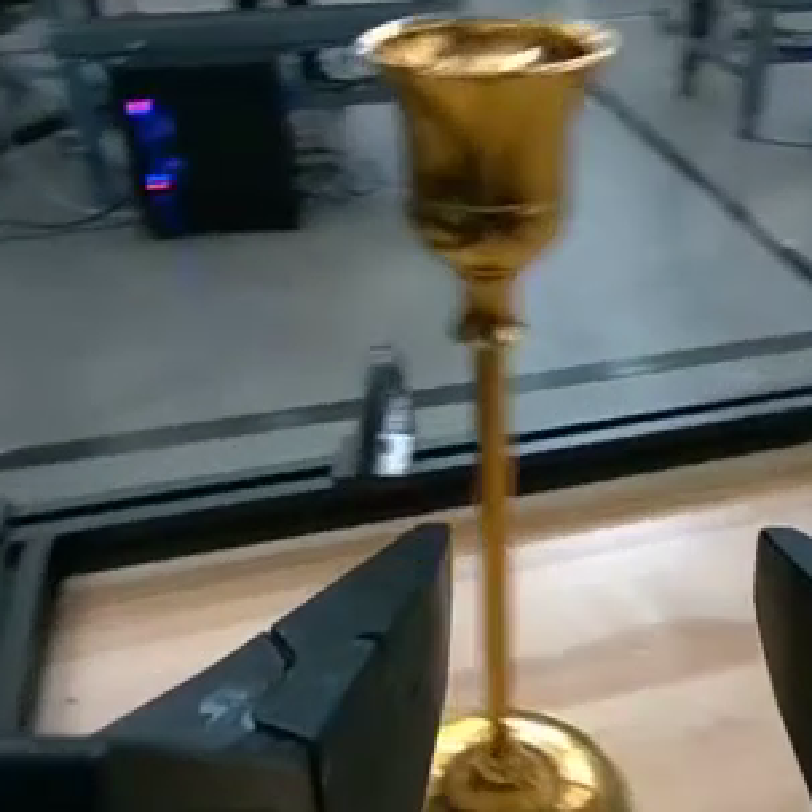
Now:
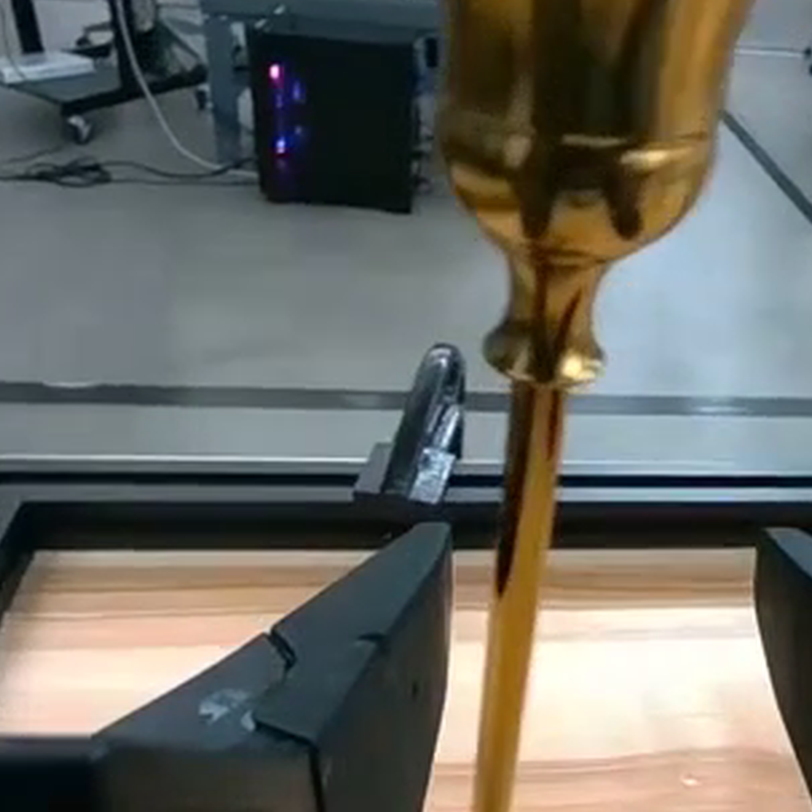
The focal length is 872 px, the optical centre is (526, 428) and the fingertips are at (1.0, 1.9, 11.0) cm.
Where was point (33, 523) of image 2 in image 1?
[65, 553]
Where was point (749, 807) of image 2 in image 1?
[691, 663]
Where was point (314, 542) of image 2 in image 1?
[309, 527]
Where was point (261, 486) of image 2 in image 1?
[255, 490]
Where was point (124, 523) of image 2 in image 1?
[142, 540]
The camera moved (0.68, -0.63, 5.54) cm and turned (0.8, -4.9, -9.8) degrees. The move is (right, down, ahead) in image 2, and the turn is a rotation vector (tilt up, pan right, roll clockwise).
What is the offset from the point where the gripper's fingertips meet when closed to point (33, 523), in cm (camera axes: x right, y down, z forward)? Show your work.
In image 1: (65, 553)
Lens distortion: small
With the camera's turn undone = (65, 553) rotated by (-0.8, 4.9, 9.8) degrees = (141, 489)
Shift in x = 141 − 33 = 108 px
Pixels from centre = 141 − 526 = -385 px
Depth = (focal length × move right − pixels from centre × move ahead) ÷ shift = (872 × 0.68 − (-385) × 5.54) ÷ 108 = (592.96 − (-2132.9)) ÷ 108 = 2725.86 ÷ 108 = 25.2 cm
Right of the camera ≈ -14.4 cm
Down from the camera ≈ 2.8 cm
From the fingertips = (right, down, depth) − fingertips = (-14.4, 2.8, 25.2) − (1.0, 1.9, 11.0) = (-15.4, 0.9, 14.2) cm
If I closed now, would that point be between the fingertips? no
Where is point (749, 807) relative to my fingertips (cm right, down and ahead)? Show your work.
In image 1: (691, 663)
Lens distortion: small
With the camera's turn undone = (691, 663) rotated by (-0.8, 4.9, 9.8) degrees = (725, 712)
Shift in y = 712 − 807 = -95 px
Pixels from centre = 712 − 428 = 284 px
Depth = (focal length × move down − pixels from centre × move ahead) ÷ shift = (872 × (-0.63) − 284 × 5.54) ÷ (-95) = (-549.36 − 1573.36) ÷ (-95) = -2122.72 ÷ (-95) = 22.3 cm
Right of the camera = (x − centre x) × depth ÷ focal length = (749 − 526) × 22.3 ÷ 872 = 5.7 cm
Down from the camera = (y − centre y) × depth ÷ focal length = (807 − 428) × 22.3 ÷ 872 = 9.7 cm
From the fingertips = (right, down, depth) − fingertips = (5.7, 9.7, 22.3) − (1.0, 1.9, 11.0) = (4.7, 7.8, 11.3) cm
If I closed now, would that point be between the fingertips? no
